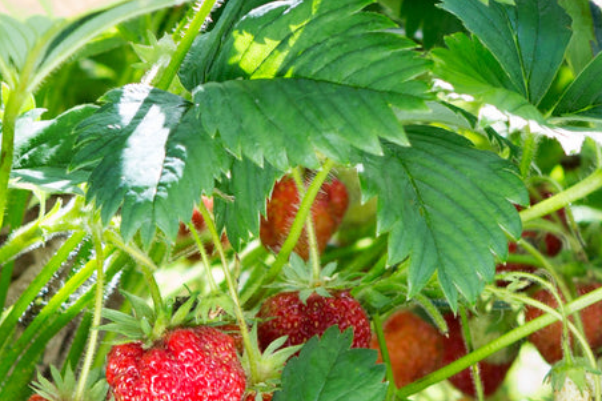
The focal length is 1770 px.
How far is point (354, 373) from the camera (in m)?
0.438
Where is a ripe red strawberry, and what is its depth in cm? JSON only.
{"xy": [180, 387], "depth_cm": 41.6}
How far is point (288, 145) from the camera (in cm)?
39.3
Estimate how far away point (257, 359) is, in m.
0.447
